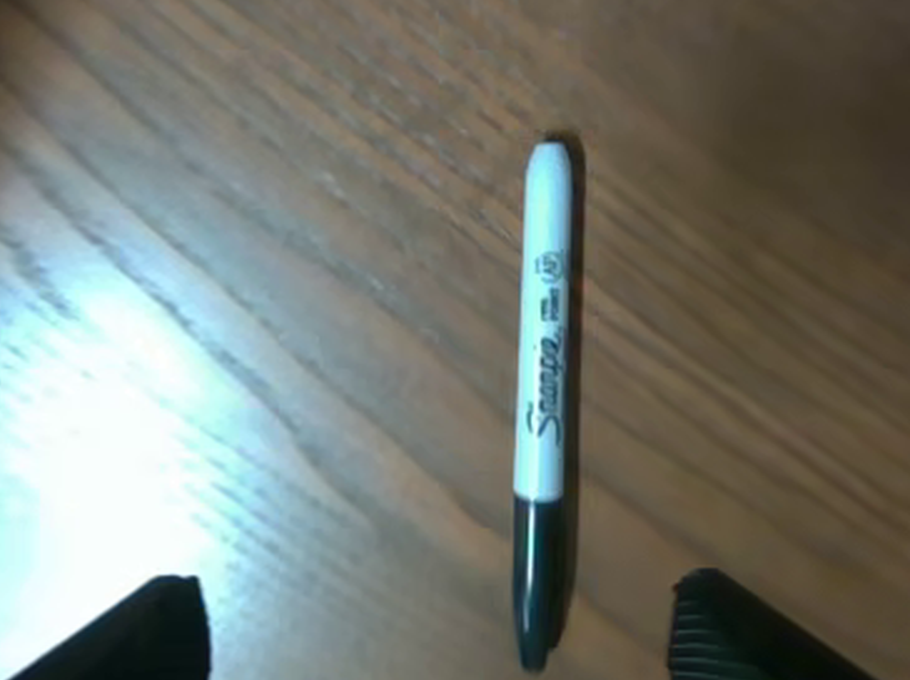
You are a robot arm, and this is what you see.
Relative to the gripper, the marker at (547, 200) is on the right.
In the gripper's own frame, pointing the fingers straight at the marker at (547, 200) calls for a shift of 2.7 centimetres right and 2.0 centimetres up.
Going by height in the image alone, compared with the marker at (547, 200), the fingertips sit lower.
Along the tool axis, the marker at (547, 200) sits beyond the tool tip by 11.7 centimetres.
